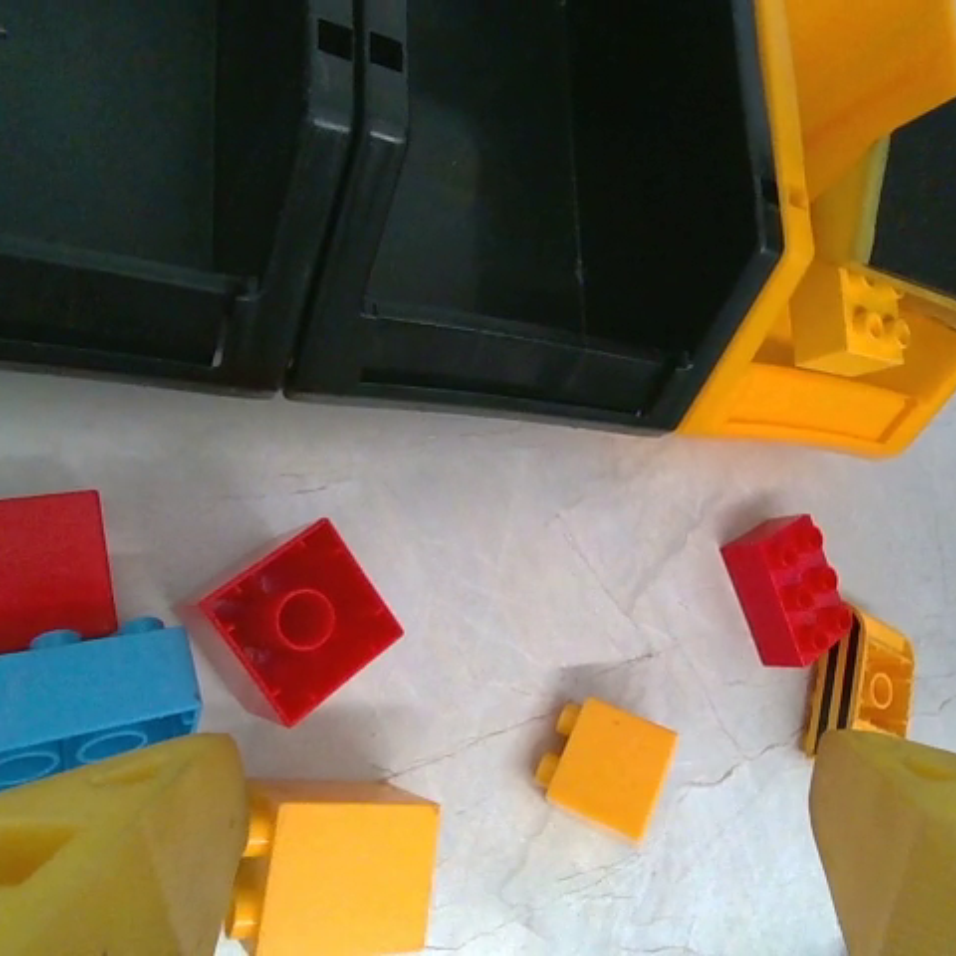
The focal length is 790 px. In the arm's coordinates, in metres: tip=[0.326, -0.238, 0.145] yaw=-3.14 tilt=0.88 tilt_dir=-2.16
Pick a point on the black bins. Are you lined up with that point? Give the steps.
Black bins: pixel (492, 200)
Where the gripper would land, going straight down: (300, 734)
Offset right in the picture ~ 0.065 m
Offset up in the picture ~ 0.164 m
Picture right, in the arm's axes = (cos(yaw), sin(yaw)) = (cos(-3.14), sin(-3.14)) = (-1.000, -0.002)
Picture up, in the arm's axes = (-sin(yaw), cos(yaw)) = (0.002, -1.000)
Move = offset right * picture right + offset up * picture up = 0.065 * (-1.000, -0.002) + 0.164 * (0.002, -1.000) = (-0.065, -0.164) m
Goal = tip + move = (0.326, -0.238) + (-0.065, -0.164) = (0.261, -0.402) m
Length of the move = sqrt((-0.065)**2 + (-0.164)**2) = 0.176 m
Lined up (within 0.02 m)? 0.176 >= 0.02, so no
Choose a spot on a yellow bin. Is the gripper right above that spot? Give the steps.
Yellow bin: pixel (831, 409)
Where the gripper would land, going straight down: (300, 734)
Offset right in the picture ~ 0.185 m
Offset up in the picture ~ 0.102 m
Picture right, in the arm's axes = (cos(yaw), sin(yaw)) = (cos(-3.14), sin(-3.14)) = (-1.000, -0.002)
Picture up, in the arm's axes = (-sin(yaw), cos(yaw)) = (0.002, -1.000)
Move = offset right * picture right + offset up * picture up = 0.185 * (-1.000, -0.002) + 0.102 * (0.002, -1.000) = (-0.185, -0.102) m
Goal = tip + move = (0.326, -0.238) + (-0.185, -0.102) = (0.141, -0.340) m
Length of the move = sqrt((-0.185)**2 + (-0.102)**2) = 0.211 m
Lined up (within 0.02 m)? 0.211 >= 0.02, so no
